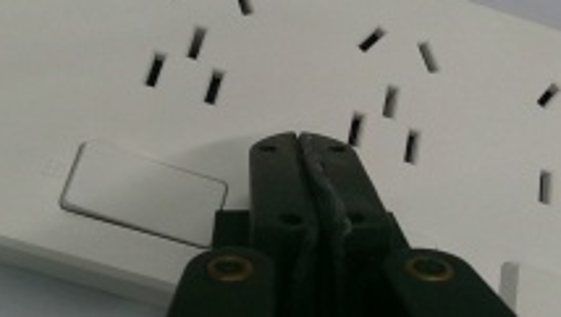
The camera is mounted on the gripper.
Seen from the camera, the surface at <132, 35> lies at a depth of 12.1 centimetres.
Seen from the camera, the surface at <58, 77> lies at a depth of 11.4 centimetres.
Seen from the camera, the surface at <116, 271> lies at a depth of 10.4 centimetres.
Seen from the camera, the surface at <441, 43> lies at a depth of 13.6 centimetres.
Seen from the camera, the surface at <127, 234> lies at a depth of 10.6 centimetres.
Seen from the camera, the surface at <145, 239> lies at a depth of 10.6 centimetres.
